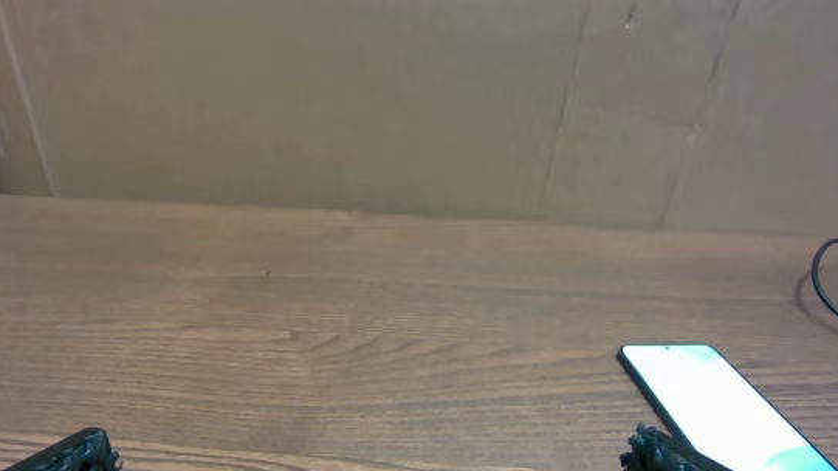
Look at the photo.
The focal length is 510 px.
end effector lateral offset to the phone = Right 235 mm.
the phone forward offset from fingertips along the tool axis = 188 mm.
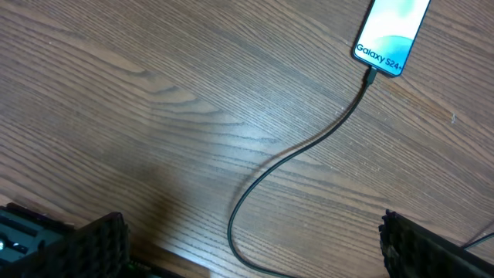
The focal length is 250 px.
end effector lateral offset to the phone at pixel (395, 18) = Right 200 mm.
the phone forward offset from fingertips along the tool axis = 303 mm.
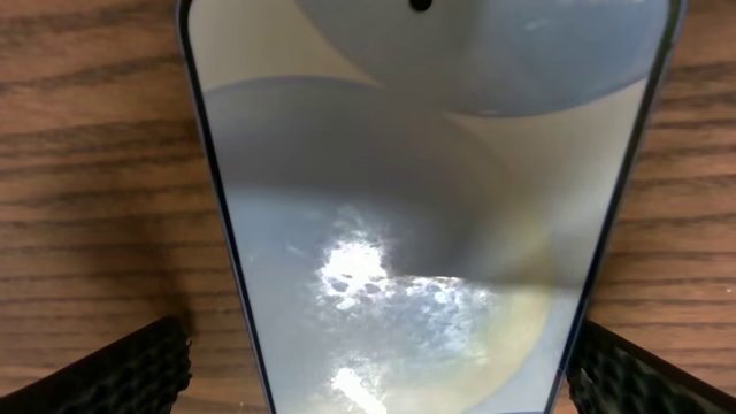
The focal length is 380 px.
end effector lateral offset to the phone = Right 10 mm.
